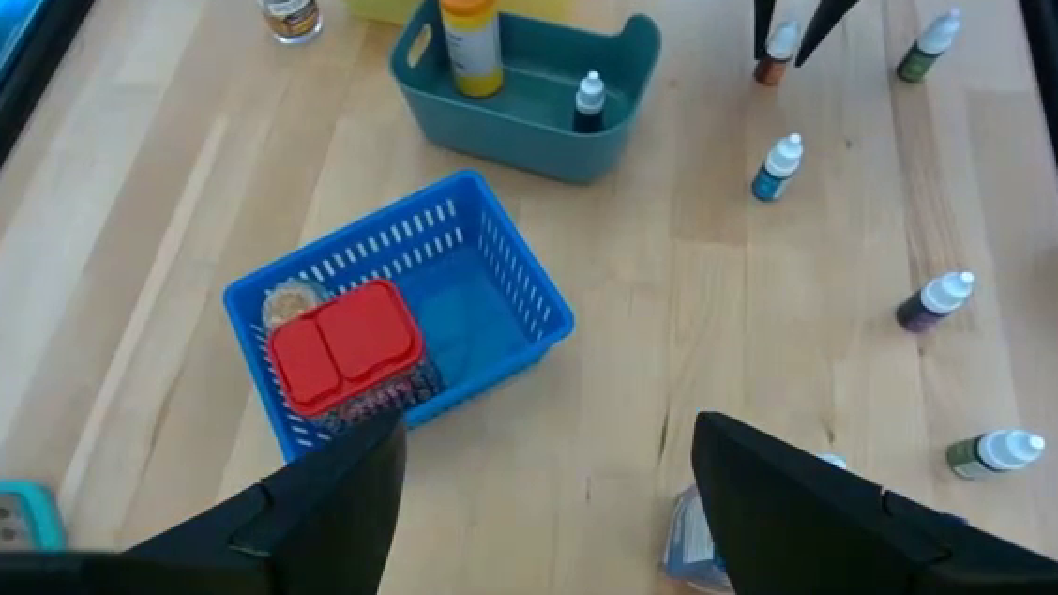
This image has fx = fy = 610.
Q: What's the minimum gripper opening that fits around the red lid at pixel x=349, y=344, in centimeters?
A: around 6.3 cm
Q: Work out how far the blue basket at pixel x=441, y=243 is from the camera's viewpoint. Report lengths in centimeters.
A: around 36.6 cm
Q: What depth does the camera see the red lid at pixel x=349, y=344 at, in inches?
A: around 10.7 in
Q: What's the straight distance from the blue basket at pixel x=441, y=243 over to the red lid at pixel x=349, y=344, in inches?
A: around 4.6 in
